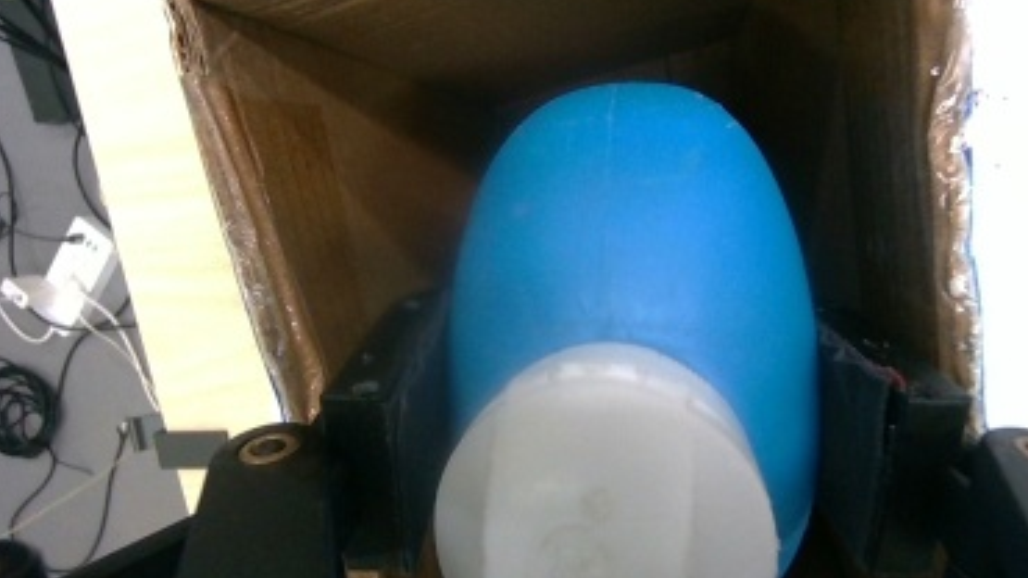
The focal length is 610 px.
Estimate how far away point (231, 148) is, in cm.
8.7
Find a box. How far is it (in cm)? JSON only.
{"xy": [370, 62], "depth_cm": 13.3}
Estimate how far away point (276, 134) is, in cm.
9.7
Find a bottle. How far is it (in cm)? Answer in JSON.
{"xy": [626, 490], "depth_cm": 6.0}
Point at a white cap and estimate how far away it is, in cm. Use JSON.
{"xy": [607, 526], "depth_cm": 5.9}
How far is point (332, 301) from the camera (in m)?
0.10
